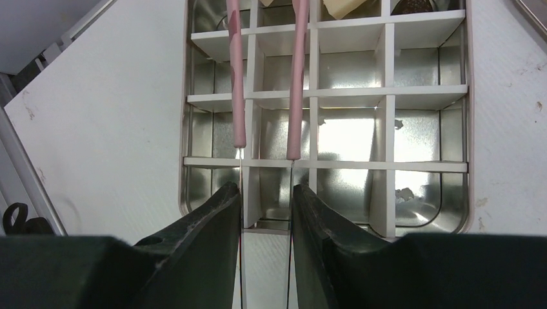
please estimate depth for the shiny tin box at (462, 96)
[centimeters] 16cm
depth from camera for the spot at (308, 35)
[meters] 0.19m
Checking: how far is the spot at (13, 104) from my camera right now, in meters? 0.31m
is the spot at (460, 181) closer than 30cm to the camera yes
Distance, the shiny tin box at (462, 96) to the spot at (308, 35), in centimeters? 10cm
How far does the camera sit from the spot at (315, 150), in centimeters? 18cm
